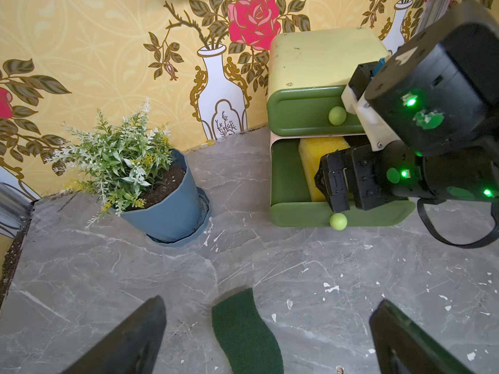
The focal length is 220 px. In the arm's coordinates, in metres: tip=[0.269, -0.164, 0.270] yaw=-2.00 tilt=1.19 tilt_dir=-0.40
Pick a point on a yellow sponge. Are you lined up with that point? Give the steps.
Yellow sponge: at (315, 147)
Where the gripper would land if lowered straight down: (276, 365)
Error right in the image ≈ 0.070 m
Error up in the image ≈ 0.232 m
Image right, in the arm's axes = (cos(yaw), sin(yaw)) = (cos(-2.00), sin(-2.00)) = (-0.416, -0.909)
Image up, in the arm's axes = (-sin(yaw), cos(yaw)) = (0.909, -0.416)
Move = error right × image right + error up × image up = 0.070 × (-0.416, -0.909) + 0.232 × (0.909, -0.416) = (0.182, -0.160) m
Target = tip + move = (0.269, -0.164) + (0.182, -0.160) = (0.451, -0.324) m
Distance to move = √(0.182² + (-0.160)²) = 0.242 m
Lined up (within 0.02 m)? 0.242 ≥ 0.02, so no
